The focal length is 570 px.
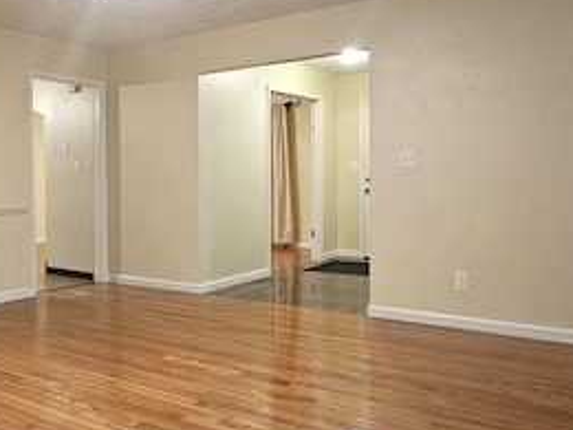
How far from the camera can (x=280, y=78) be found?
659cm

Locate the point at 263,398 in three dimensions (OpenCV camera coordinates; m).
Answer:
(-0.13, 0.88, 2.83)

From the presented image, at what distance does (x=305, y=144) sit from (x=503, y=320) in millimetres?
4302

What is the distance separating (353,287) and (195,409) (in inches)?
126

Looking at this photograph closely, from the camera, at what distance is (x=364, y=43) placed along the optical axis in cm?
446

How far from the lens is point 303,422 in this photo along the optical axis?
257 cm

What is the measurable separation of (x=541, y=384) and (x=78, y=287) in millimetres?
4192

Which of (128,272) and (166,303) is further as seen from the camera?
(128,272)

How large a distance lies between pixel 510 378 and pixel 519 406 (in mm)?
409

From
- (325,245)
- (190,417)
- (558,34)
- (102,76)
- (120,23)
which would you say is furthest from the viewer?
(325,245)

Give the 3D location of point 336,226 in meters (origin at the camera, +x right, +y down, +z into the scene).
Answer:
(0.60, 0.13, 7.83)

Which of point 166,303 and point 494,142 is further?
point 166,303

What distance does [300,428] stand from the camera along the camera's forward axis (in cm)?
250

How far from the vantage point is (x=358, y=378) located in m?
3.17

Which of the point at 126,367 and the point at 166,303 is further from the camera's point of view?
the point at 166,303

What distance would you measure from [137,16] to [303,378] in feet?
10.5

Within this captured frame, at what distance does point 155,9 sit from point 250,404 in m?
3.16

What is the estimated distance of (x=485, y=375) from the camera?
10.7ft

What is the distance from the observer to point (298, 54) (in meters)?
4.76

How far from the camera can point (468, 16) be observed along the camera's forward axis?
4.09 meters

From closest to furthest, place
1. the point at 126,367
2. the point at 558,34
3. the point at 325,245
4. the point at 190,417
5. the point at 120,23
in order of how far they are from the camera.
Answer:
1. the point at 190,417
2. the point at 126,367
3. the point at 558,34
4. the point at 120,23
5. the point at 325,245

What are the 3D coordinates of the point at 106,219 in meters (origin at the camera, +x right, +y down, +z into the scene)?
(-1.93, 0.04, 5.89)

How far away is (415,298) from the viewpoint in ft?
14.4
